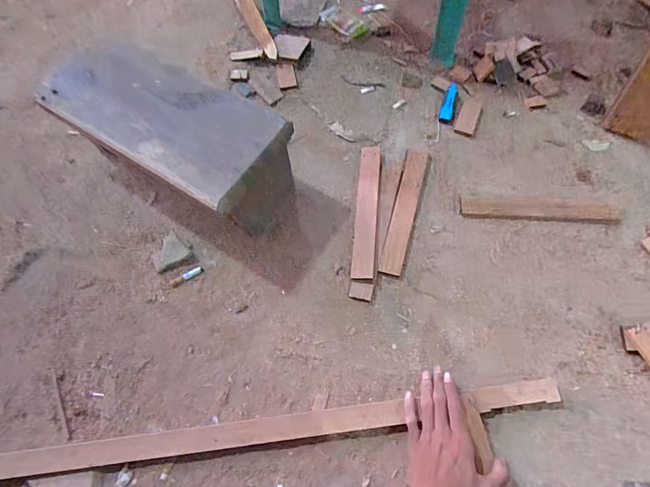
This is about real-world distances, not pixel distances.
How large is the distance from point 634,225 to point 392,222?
1.333 feet

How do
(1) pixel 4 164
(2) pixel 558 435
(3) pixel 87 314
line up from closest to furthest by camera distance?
(2) pixel 558 435 < (3) pixel 87 314 < (1) pixel 4 164

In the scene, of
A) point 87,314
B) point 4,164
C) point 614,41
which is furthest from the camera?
point 614,41

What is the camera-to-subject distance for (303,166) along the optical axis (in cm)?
68.8

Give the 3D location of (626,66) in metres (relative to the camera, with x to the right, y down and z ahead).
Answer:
(0.615, -0.362, 0.763)

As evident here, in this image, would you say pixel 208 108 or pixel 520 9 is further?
pixel 520 9

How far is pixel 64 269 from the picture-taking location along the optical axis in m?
0.644

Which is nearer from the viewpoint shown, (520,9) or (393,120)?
(393,120)

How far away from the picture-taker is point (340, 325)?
22.42 inches

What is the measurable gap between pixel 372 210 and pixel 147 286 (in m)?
0.390

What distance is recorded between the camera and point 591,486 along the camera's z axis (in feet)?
1.589

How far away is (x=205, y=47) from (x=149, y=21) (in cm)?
17.3

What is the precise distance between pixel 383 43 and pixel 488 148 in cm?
32.3

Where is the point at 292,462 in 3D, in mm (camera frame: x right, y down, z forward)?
(-43, 290, 494)

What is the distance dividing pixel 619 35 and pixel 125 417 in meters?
1.160

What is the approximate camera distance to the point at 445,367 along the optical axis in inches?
21.38

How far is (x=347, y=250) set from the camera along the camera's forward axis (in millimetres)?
609

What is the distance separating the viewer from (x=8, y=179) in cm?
66.9

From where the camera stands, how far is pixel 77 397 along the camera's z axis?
1.764 feet

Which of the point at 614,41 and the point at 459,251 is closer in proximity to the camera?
the point at 459,251

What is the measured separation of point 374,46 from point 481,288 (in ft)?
1.804

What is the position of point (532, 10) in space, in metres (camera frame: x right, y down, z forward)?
(0.466, -0.524, 0.841)

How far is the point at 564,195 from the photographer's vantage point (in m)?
0.640
